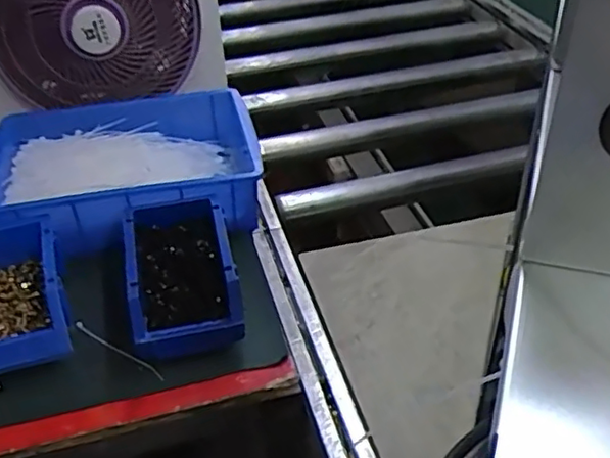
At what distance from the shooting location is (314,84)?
1121 millimetres

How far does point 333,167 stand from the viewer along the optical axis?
1.28 m

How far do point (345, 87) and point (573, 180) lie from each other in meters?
0.91

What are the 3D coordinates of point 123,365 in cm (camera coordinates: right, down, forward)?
(-17.2, 12.9, 60.5)

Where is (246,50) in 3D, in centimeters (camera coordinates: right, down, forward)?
(-11.4, -34.9, 125.1)

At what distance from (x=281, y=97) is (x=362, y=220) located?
12.10 inches

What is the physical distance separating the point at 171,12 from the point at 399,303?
478 millimetres

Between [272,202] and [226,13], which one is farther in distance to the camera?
[226,13]

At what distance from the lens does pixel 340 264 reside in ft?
2.40

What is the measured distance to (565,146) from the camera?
217 mm

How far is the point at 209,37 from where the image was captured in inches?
40.68

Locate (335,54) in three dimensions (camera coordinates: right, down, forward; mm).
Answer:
(59, -334, 1229)

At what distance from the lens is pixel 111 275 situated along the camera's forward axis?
69.3cm

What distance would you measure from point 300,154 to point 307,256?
28.9 cm

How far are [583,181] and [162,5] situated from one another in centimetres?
71.7

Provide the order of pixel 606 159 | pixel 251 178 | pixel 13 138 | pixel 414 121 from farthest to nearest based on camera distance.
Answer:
1. pixel 414 121
2. pixel 13 138
3. pixel 251 178
4. pixel 606 159

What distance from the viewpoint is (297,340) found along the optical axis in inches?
25.66

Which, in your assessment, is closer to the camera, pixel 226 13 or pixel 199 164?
pixel 199 164

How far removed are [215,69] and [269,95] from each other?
114 mm

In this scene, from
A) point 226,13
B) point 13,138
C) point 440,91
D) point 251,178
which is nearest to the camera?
point 251,178

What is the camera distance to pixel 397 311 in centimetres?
68.4

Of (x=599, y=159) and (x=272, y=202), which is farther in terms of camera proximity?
(x=272, y=202)

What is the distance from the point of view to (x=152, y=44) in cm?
83.0
